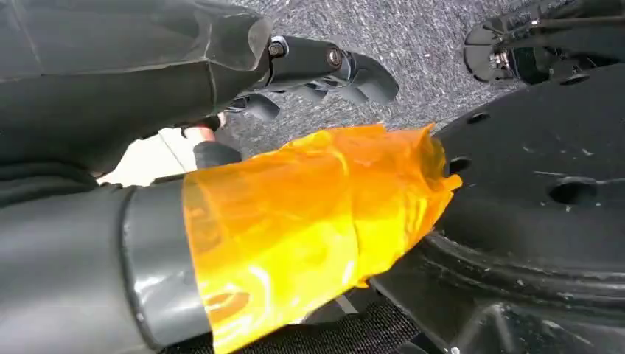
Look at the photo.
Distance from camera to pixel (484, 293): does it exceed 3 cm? Yes
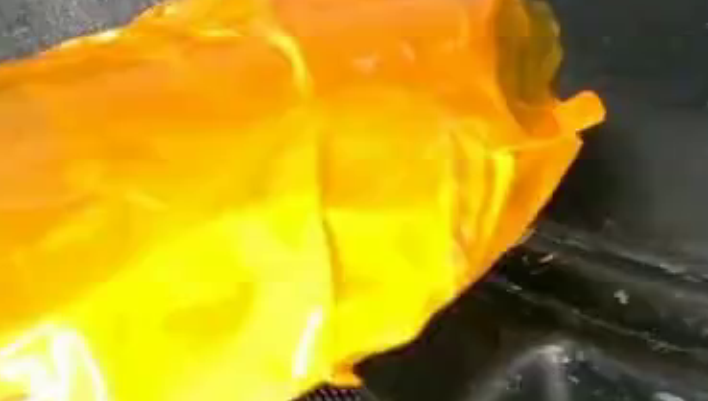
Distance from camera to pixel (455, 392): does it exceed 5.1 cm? Yes
